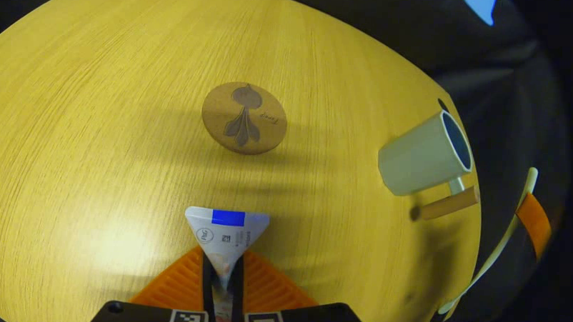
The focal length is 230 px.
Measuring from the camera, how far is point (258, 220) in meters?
0.122

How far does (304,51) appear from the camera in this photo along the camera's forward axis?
1.106 ft

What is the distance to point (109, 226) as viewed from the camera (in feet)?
0.420

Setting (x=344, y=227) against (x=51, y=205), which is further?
(x=344, y=227)

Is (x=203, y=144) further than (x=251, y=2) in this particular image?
No

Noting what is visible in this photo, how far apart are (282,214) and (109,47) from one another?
11.67 inches

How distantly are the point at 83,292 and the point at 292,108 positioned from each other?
302 mm

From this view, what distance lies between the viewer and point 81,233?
0.370 feet

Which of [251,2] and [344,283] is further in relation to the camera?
[251,2]

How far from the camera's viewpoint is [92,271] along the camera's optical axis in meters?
0.106

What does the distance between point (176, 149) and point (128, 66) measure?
131mm

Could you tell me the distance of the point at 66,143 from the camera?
0.426 ft

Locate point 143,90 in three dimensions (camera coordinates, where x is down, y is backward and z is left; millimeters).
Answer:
(-83, -187, 140)

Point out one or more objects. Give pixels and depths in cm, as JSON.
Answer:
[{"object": "toothpaste", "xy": [226, 230], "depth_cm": 11.5}, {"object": "coaster", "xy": [243, 118], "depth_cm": 22.9}, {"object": "yellow bench", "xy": [56, 133], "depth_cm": 12.7}]

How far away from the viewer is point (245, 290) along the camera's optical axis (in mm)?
92

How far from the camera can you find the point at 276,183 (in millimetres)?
217

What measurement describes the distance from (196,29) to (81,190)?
275 millimetres

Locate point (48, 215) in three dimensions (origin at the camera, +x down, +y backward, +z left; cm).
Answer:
(5.2, -10.1, 18.2)
